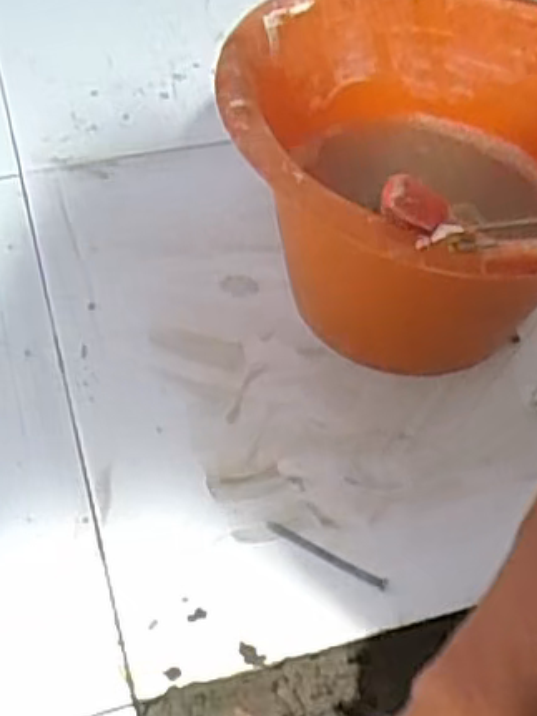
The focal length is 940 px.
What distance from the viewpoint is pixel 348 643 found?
485mm

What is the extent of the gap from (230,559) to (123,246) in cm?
24.7

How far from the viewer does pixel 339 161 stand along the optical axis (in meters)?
0.616

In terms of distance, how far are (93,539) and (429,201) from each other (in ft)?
0.839

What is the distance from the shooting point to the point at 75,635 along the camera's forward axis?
1.559 ft

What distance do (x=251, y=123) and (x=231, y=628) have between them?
25.9cm

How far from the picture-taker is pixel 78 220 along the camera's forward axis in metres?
0.660

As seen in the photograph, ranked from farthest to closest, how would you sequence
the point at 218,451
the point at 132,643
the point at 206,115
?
the point at 206,115 → the point at 218,451 → the point at 132,643

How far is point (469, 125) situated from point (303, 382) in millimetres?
211

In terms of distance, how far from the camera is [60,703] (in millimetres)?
455

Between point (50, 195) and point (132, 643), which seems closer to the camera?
point (132, 643)

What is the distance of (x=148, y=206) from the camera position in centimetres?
67.8

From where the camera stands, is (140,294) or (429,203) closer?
(429,203)

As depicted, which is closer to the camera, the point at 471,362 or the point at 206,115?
the point at 471,362

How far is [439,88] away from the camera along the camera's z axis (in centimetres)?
62.8

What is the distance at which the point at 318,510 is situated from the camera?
0.528 m

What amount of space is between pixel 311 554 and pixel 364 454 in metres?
0.074

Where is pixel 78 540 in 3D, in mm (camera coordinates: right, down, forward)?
(-103, 99, 509)

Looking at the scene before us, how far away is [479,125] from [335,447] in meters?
0.242

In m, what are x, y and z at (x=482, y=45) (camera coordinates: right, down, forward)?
(0.139, -0.202, 0.601)

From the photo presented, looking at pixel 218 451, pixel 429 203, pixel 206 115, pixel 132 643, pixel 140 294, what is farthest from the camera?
pixel 206 115

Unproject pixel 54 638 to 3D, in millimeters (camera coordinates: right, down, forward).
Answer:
(-108, 141, 473)

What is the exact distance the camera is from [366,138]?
626 mm
